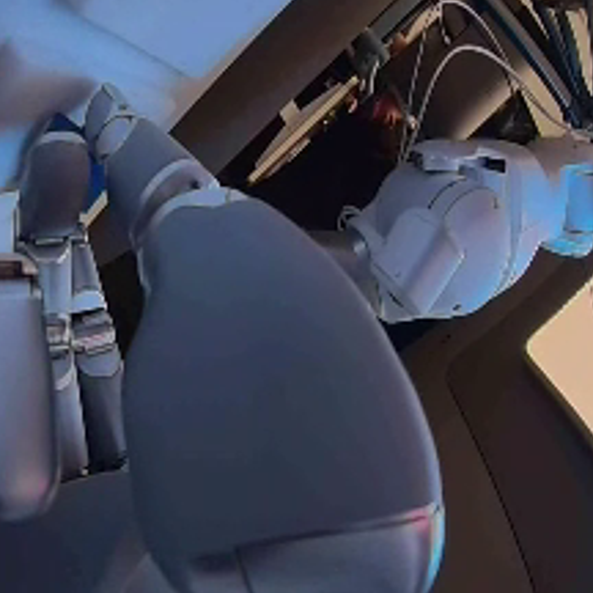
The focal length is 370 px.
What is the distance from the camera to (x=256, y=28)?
0.19 m

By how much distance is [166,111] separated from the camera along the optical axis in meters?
0.18

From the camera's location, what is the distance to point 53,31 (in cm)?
7.7

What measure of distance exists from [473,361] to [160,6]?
2860 millimetres

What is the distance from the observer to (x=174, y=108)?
0.614 ft

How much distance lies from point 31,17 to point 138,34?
39 millimetres

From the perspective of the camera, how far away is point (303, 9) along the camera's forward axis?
251mm

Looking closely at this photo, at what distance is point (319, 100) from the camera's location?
1403 millimetres

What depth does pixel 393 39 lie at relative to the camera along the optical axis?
4.167 feet

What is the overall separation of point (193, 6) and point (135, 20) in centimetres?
2.9

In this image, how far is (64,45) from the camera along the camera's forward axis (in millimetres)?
85

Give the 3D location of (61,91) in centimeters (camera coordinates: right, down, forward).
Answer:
(-7.2, -5.3, 9.3)

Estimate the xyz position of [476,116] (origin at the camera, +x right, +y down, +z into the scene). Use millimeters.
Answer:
(673, -475, 1251)

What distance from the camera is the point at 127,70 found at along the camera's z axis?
12.1 centimetres

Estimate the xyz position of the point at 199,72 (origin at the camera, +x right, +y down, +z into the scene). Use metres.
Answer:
(-0.044, -0.090, 0.167)
